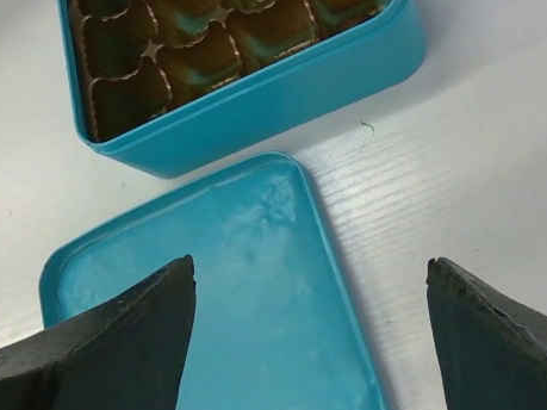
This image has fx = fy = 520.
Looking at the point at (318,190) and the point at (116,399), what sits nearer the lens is the point at (116,399).
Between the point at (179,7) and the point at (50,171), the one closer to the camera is the point at (179,7).
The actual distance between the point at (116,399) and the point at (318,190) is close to 20 centimetres.
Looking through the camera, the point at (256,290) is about 28 centimetres away.
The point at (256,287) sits 28 centimetres from the camera.
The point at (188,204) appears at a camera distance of 31 centimetres.
